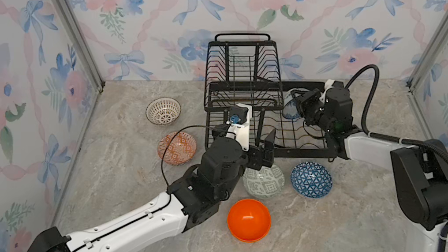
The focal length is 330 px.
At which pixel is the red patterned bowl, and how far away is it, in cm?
(176, 148), 103.2 cm
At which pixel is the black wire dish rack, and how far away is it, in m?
(244, 70), 0.986 m
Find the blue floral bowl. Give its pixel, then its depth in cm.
(290, 106), 97.4 cm
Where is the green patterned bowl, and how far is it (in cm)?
(266, 182), 96.0 cm
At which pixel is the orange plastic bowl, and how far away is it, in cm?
(249, 220), 87.0 cm
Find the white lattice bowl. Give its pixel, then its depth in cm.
(164, 110), 111.6 cm
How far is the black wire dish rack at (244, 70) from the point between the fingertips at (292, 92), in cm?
15.6
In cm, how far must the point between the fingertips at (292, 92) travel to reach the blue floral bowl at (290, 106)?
4.6
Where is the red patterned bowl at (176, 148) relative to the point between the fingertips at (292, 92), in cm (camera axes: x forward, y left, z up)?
4.8, 35.5, -17.2
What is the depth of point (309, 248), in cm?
85.8
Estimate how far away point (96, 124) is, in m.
1.109
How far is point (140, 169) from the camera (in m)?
1.002
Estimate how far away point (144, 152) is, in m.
1.039
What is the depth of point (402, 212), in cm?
58.6
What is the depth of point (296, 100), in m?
0.893
